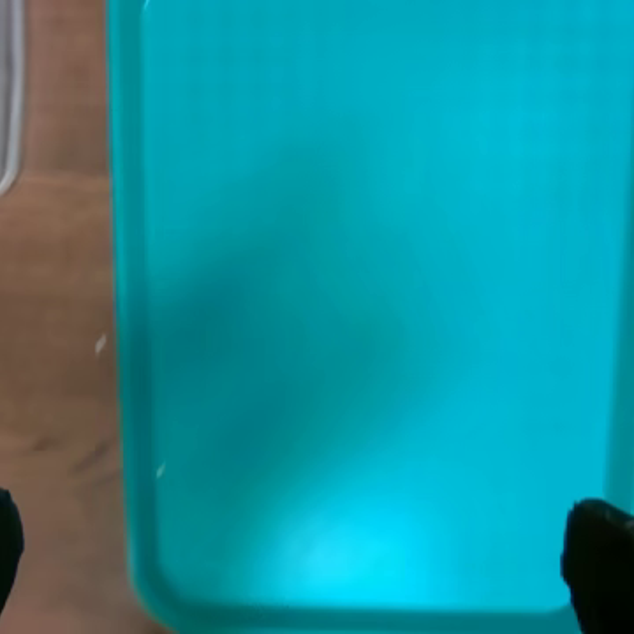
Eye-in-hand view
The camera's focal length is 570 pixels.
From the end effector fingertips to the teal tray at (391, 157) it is 26.5cm.
